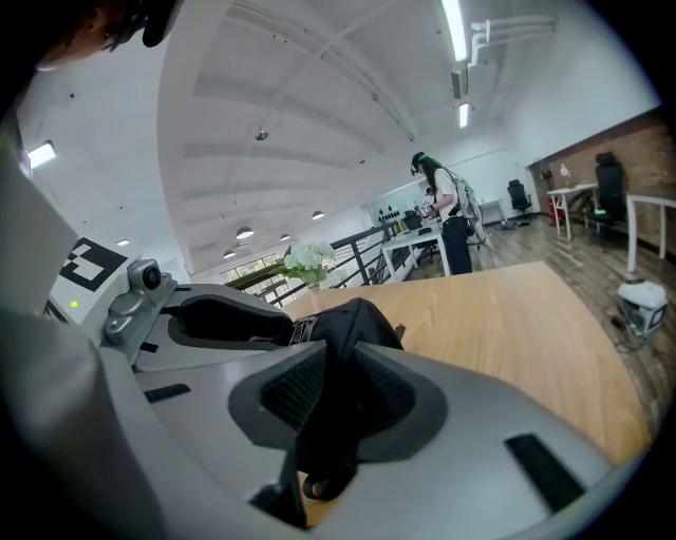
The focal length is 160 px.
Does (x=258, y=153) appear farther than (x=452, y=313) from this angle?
Yes

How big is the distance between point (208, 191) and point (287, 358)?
4.89m

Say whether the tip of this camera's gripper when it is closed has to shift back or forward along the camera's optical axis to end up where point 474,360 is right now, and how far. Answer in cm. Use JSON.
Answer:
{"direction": "forward", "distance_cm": 8.1}

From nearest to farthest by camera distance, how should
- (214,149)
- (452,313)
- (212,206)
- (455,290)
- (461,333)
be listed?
(461,333), (452,313), (455,290), (214,149), (212,206)

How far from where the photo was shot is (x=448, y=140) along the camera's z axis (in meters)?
3.47

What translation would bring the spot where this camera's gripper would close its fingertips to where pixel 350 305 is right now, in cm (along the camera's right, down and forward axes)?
(1.6, -1.7, 3.4)

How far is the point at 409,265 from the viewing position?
295.7cm

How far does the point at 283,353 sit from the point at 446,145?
6.01 m

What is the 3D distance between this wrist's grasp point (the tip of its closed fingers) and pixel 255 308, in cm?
6.8

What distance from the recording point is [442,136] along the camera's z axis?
352.2 cm

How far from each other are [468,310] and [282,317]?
1.291ft

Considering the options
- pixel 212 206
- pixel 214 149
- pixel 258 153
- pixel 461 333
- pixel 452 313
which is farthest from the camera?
pixel 212 206

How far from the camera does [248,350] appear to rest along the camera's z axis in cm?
8.7

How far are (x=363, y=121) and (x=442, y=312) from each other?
438.3 centimetres

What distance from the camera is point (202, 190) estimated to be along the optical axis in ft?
9.72

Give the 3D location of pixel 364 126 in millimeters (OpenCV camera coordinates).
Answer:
(611, -3421, 3134)

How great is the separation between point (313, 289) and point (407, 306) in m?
0.31

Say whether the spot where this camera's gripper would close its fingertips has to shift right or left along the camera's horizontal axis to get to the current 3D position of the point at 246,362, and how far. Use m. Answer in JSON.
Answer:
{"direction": "left", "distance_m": 0.039}

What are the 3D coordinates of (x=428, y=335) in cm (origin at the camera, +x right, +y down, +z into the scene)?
(18.6, 14.8, 29.4)

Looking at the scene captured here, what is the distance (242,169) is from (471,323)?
15.120ft

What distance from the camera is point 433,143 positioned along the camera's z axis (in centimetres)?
377.5

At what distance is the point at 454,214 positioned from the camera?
1.43 m

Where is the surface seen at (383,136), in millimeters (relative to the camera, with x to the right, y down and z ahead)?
(1262, -3709, 3747)

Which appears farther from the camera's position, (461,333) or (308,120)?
(308,120)

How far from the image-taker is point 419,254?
11.120ft

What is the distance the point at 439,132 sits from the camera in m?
3.49

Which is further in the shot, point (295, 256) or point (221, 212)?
point (221, 212)
